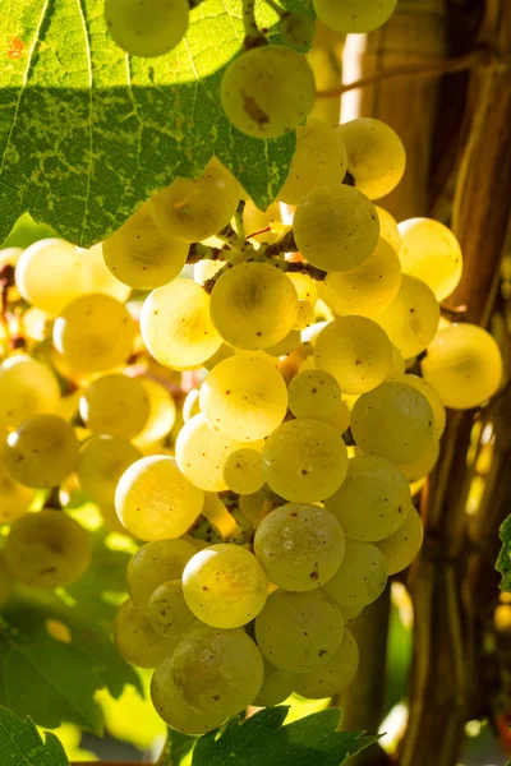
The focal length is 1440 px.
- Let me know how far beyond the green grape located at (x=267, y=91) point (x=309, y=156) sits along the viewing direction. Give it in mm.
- Point (x=309, y=156) is more remote from the camera than the green grape located at (x=267, y=91) by 39 millimetres.
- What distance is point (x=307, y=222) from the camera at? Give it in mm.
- The range from the camera to point (x=307, y=222) is 251 millimetres.
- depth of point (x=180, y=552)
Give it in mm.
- Point (x=180, y=552) sits 267 millimetres from the camera.
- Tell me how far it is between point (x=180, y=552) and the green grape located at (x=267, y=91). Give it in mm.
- Going straight from point (x=180, y=552) to the green grape located at (x=267, y=91) covers 89 millimetres.
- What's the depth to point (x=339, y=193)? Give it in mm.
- The camera's distance to point (x=339, y=193) comes out to 252 millimetres.
